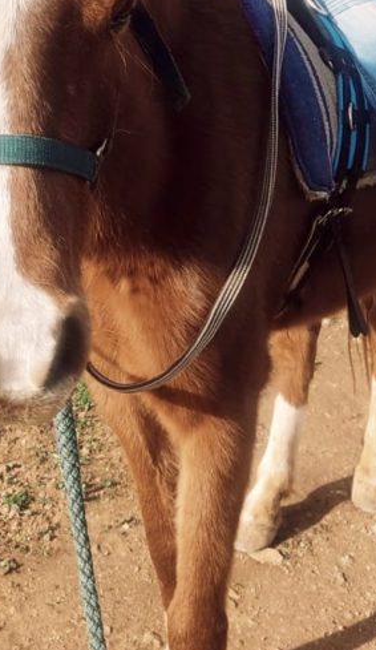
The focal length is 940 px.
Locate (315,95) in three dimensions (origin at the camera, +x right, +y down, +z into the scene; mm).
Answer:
(314, -562, 2262)

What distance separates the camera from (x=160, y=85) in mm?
1871

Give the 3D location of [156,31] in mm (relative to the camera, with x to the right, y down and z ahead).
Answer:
(-61, -579, 1793)

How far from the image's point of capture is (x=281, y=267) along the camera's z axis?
7.87ft

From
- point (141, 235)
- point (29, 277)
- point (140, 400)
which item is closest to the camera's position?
point (29, 277)

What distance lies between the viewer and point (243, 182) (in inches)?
81.9

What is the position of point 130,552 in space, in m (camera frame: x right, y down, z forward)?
(-0.20, 0.77, 3.34)

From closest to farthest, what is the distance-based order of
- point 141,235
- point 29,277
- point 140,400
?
point 29,277 < point 141,235 < point 140,400

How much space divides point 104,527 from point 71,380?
7.09 ft

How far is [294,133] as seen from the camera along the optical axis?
2.25m

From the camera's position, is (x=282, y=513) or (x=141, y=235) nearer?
(x=141, y=235)

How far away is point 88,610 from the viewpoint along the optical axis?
6.73 ft

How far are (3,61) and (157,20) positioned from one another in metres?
0.59

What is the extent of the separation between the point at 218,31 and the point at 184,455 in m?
1.00

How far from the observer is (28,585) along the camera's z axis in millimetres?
3118

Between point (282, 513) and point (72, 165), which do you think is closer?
point (72, 165)

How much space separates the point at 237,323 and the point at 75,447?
1.52 feet

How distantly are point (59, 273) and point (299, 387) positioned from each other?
2310mm

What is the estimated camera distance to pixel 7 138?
4.48 ft

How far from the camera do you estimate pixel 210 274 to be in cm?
205

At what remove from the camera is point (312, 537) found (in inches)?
140

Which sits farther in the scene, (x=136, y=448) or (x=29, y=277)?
(x=136, y=448)

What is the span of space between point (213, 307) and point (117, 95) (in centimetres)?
60
